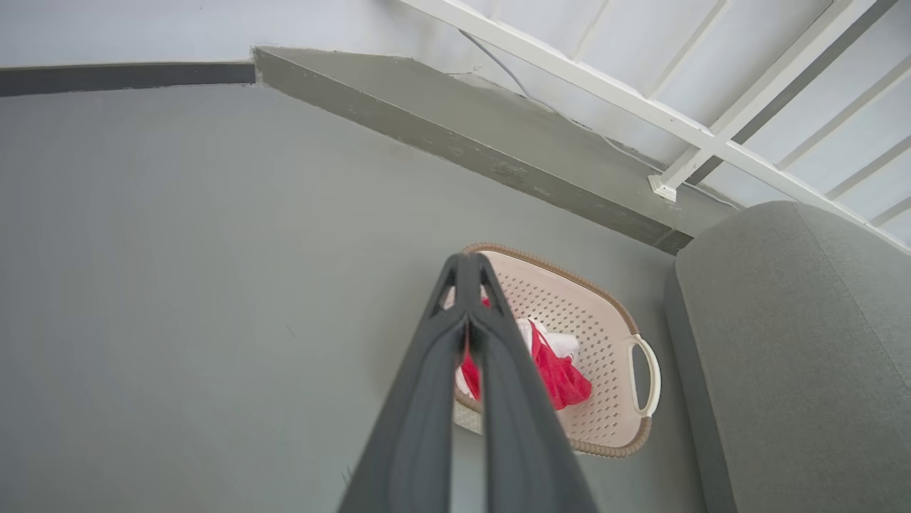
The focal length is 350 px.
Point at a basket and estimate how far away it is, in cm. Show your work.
Location: (606, 422)
Opposite edges: (533, 257), (639, 447)
Size in the image = sqrt((639 - 533)^2 + (447 - 257)^2) = 218 px
Physical size: about 25.7 cm
Distance = focal length * physical size / size in the image = 350 * 25.7 / 218 = 41.3 cm
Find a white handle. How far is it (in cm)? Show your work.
Location: (640, 343)
Opposite edges: (640, 336), (649, 416)
Size in the image = sqrt((649 - 640)^2 + (416 - 336)^2) = 81 px
Physical size: about 10.2 cm
Distance = focal length * physical size / size in the image = 350 * 10.2 / 81 = 44.1 cm
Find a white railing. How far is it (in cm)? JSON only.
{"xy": [709, 137], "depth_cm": 79.2}
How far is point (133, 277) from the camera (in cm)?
43.1
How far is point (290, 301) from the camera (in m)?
0.485
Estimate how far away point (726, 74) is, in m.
0.886
